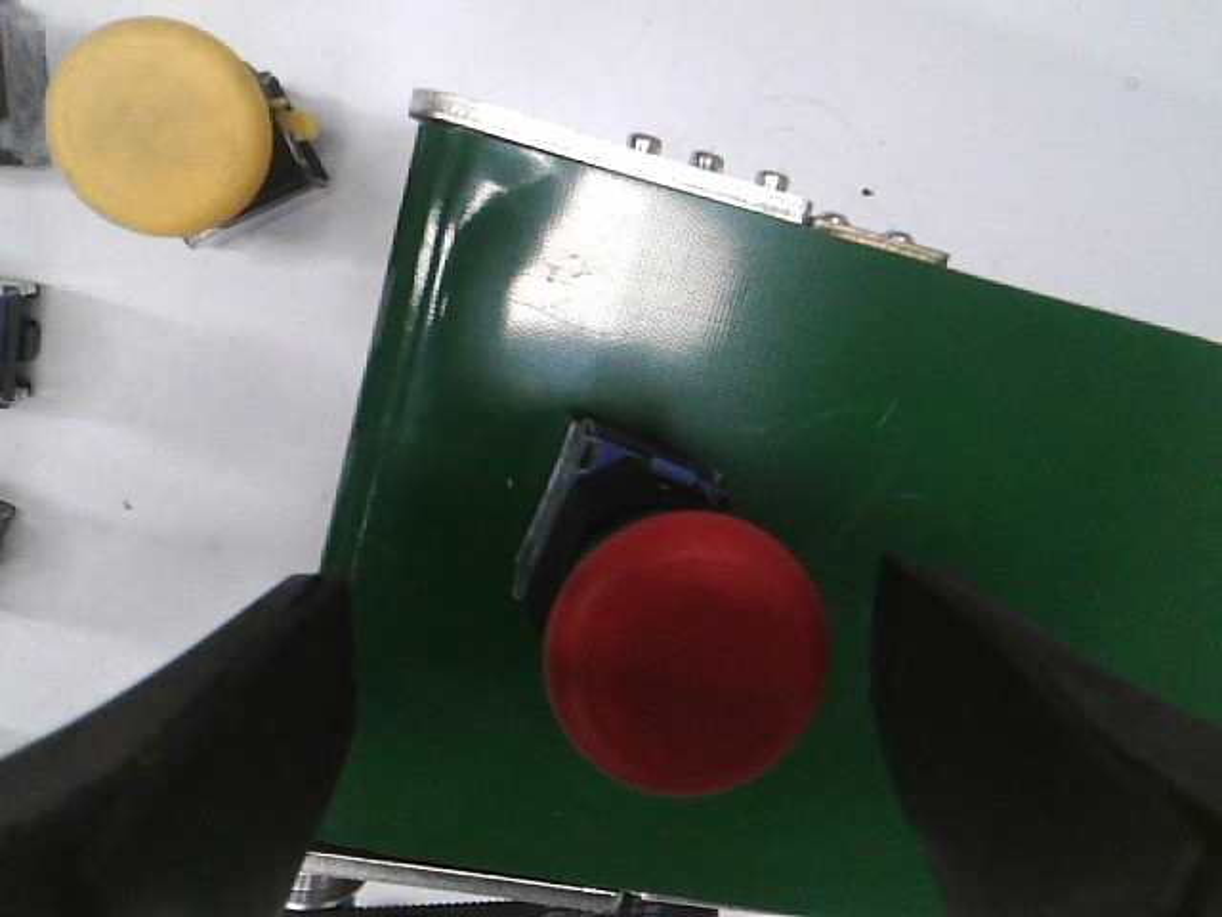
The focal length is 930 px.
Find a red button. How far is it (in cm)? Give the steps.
Location: (690, 640)
Edges: (545, 653), (827, 653)
Size in pixels = 827 − 545 = 282 px
True size ≈ 4.0 cm
Depth = focal length × true size / size in pixels = 930 × 4.0 / 282 = 13.2 cm
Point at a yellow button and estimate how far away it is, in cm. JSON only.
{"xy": [159, 123], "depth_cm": 16.9}
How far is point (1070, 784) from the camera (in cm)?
7.8
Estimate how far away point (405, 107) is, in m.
0.242
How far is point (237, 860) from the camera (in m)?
0.087
